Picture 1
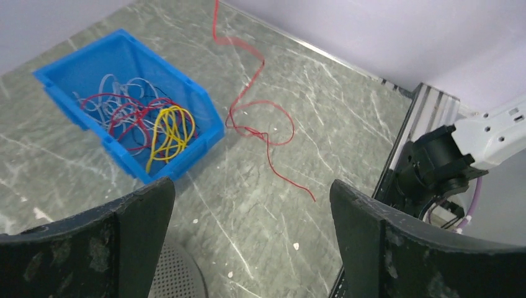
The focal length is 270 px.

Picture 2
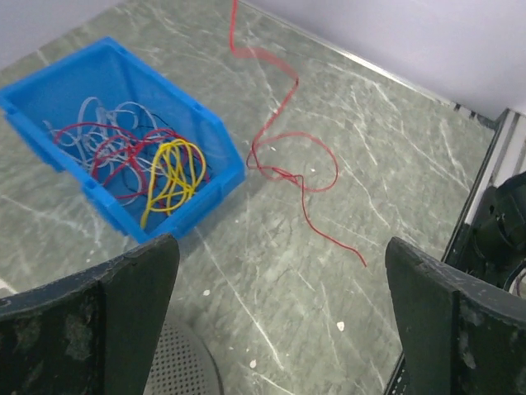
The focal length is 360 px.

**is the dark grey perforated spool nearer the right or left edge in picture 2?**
left

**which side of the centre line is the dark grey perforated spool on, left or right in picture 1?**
left

